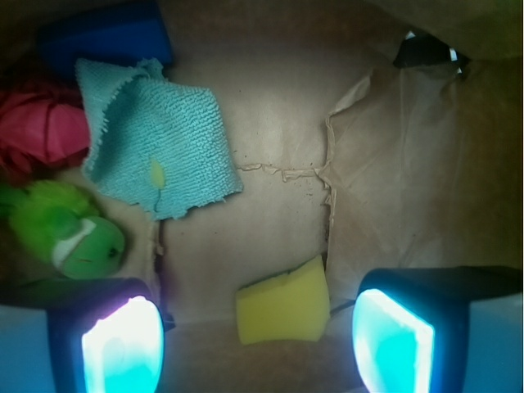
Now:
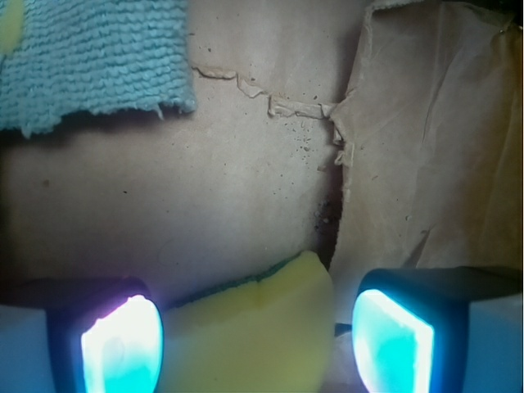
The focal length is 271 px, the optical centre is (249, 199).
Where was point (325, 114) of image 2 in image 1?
[317, 174]
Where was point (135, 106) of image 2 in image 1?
[214, 201]
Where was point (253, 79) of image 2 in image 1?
[271, 164]
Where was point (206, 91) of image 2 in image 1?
[247, 177]
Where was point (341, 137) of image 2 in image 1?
[329, 186]
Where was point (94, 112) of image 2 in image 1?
[199, 206]
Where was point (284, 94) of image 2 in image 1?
[291, 167]
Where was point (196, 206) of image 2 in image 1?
[250, 235]
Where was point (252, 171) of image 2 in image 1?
[279, 212]
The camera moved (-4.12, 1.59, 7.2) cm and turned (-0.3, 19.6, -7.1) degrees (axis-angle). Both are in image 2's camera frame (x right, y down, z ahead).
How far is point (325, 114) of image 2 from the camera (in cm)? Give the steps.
In image 1: (317, 174)
Lens distortion: small
With the camera's turn undone = (317, 174) rotated by (0.3, -19.6, 7.1) degrees = (226, 176)
Disparity in x = 226 − 325 = -99 px
Pixels from centre = 226 − 249 = -23 px
Depth = (focal length × move right − pixels from centre × move ahead) / disparity = (271 × (-4.12) − (-23) × 7.2) / (-99) = (-1116.52 − (-165.6)) / (-99) = -950.92 / (-99) = 9.6 cm
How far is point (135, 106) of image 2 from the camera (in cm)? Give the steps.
In image 1: (214, 201)
Lens distortion: small
With the camera's turn undone = (214, 201) rotated by (0.3, -19.6, 7.1) degrees = (112, 189)
Disparity in y = 189 − 106 = 83 px
Pixels from centre = 189 − 199 = -10 px
Depth = (focal length × move down − pixels from centre × move ahead) / disparity = (271 × 1.59 − (-10) × 7.2) / 83 = (430.89 − (-72)) / 83 = 502.89 / 83 = 6.1 cm
